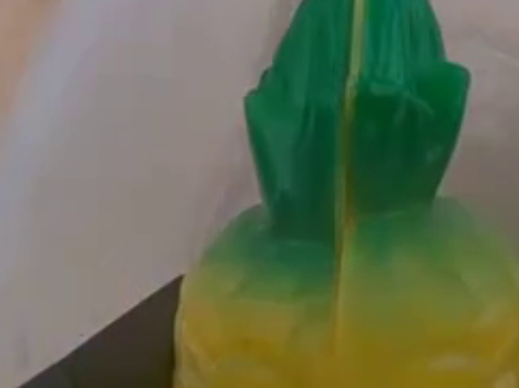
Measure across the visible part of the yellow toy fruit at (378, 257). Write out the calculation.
Real span ≈ 3.6 cm
Endpoints: (200, 257), (511, 257)
Apparent span = 511 − 200 = 311 px
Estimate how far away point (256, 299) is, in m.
0.074
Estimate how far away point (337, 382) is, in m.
0.069
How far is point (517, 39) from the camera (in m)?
0.136
